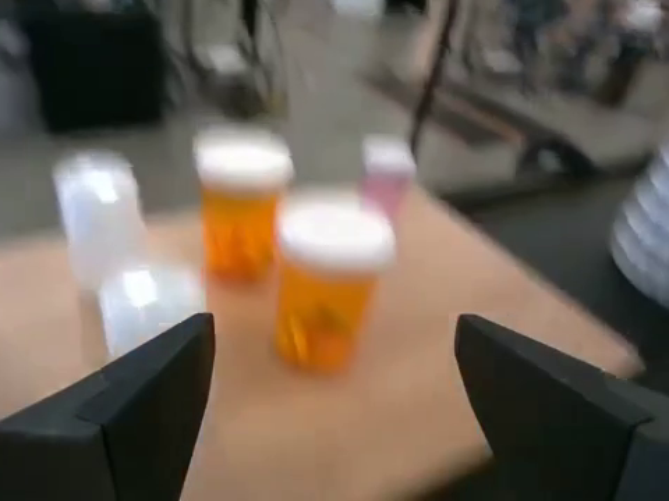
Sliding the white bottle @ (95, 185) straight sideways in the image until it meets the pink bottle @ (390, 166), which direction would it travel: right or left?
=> right
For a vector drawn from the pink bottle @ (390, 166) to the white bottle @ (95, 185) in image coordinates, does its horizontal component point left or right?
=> left
